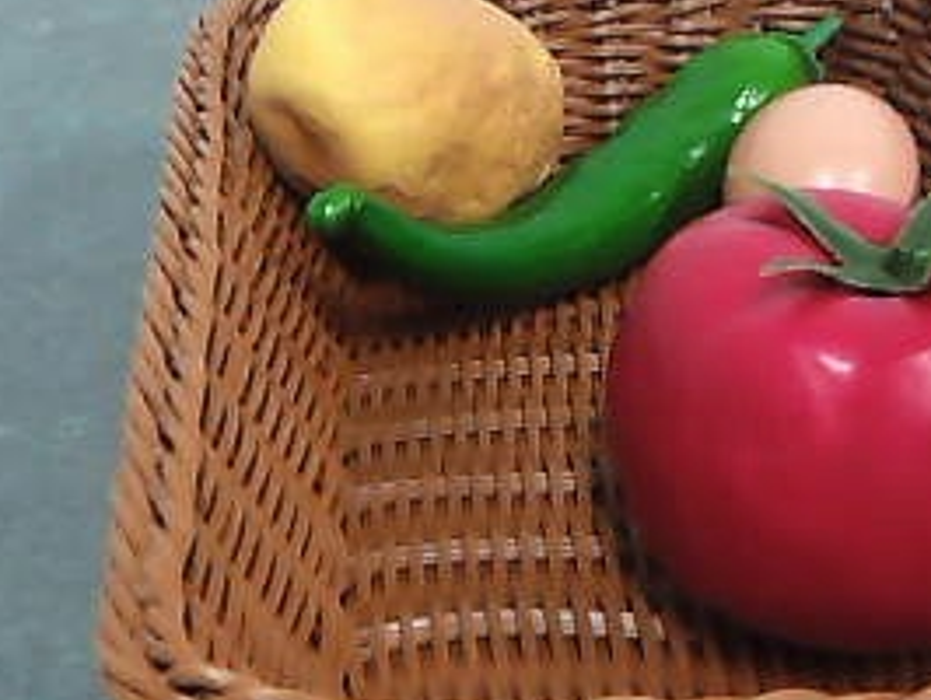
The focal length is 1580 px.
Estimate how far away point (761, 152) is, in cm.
37.0
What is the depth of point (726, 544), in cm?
25.8
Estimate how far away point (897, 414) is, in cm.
23.7
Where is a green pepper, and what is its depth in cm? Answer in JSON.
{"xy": [610, 208], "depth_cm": 37.8}
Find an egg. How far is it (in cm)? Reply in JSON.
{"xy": [827, 134], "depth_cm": 36.4}
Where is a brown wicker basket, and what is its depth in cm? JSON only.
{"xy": [376, 565], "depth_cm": 31.1}
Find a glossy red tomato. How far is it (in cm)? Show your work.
Pixel: (866, 470)
Opposite edges: (843, 645), (882, 294)
Size in the image = √((882 − 843)² + (645 − 294)²) = 353 px
True size ≈ 5.7 cm
Depth = focal length × true size / size in the image = 1580 × 5.7 / 353 = 25.5 cm
